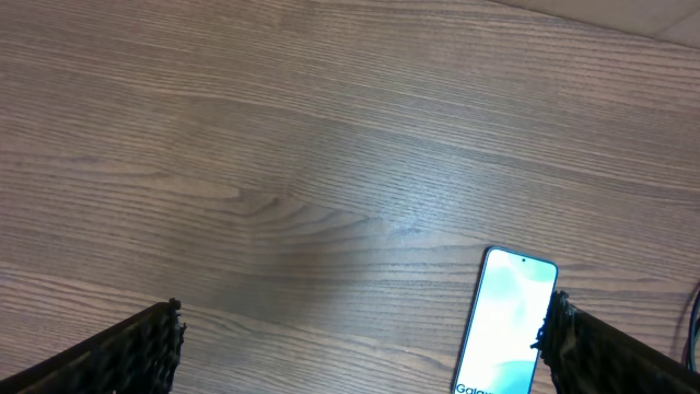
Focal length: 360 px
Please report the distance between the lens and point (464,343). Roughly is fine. ~36 centimeters.
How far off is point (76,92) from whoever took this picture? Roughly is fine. ~36 centimeters.
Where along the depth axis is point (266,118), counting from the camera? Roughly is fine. ~37 centimeters.
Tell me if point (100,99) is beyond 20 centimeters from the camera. Yes.
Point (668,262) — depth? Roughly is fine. ~37 centimeters.
